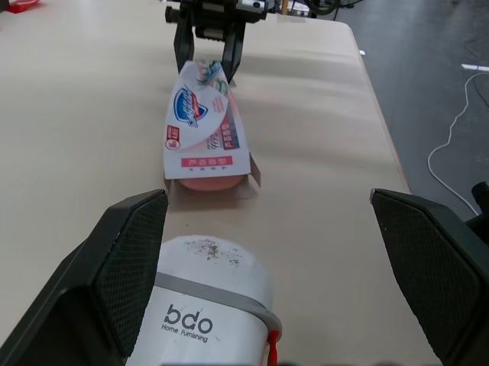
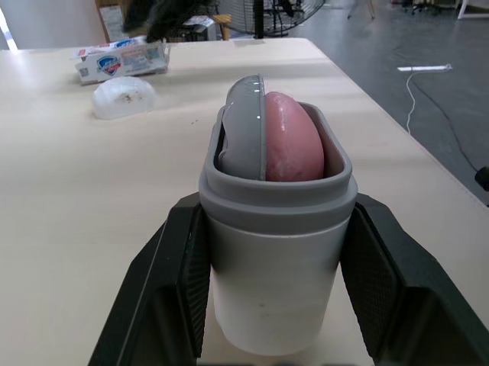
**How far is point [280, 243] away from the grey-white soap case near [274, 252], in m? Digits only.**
0.003

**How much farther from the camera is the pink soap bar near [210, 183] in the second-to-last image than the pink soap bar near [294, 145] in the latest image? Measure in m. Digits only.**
0.132

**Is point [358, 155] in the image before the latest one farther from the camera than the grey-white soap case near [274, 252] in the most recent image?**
yes

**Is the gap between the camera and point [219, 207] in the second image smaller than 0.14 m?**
yes

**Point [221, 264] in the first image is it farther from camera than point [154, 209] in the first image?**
yes

